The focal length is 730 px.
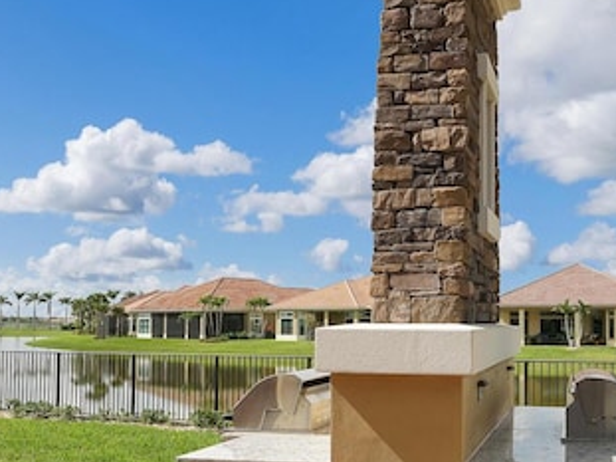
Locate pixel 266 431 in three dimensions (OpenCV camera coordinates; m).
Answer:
(-0.27, 1.36, 4.95)

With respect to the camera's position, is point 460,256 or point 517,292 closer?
point 460,256

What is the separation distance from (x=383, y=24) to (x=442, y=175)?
3.37 feet

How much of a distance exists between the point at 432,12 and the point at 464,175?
3.32 ft

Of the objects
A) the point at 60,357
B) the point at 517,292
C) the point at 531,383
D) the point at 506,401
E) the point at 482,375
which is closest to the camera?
the point at 482,375

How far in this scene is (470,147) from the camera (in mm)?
4260

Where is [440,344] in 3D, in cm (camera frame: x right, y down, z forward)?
(67, 57, 356)

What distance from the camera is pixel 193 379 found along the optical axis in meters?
24.4

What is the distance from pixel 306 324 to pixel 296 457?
44.3 m

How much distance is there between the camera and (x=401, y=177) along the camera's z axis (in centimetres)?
427

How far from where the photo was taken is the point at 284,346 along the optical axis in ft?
130

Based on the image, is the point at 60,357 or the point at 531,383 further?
the point at 531,383

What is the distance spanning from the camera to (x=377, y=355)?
369 cm

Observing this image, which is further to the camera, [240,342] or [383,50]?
[240,342]

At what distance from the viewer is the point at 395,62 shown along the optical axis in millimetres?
4385

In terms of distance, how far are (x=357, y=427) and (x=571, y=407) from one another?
1.57 metres

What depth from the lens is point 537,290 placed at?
130ft

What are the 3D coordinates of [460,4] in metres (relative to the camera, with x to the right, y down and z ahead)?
(0.91, -1.33, 4.29)

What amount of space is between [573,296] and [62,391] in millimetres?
29352

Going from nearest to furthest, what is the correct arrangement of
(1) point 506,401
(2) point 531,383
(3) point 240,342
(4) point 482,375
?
(4) point 482,375
(1) point 506,401
(2) point 531,383
(3) point 240,342

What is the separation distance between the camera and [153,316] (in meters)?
59.3

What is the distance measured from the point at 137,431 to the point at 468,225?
8991 millimetres

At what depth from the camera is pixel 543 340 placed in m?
38.7
